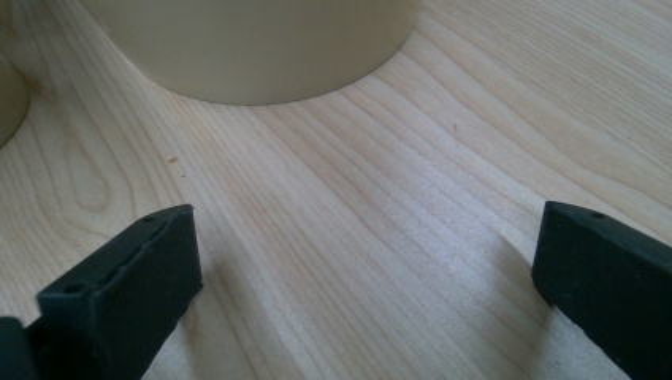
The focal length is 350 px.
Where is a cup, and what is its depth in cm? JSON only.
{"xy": [233, 51], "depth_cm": 10.0}
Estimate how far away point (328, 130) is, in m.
0.118
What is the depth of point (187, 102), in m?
0.124
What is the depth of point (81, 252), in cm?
9.9
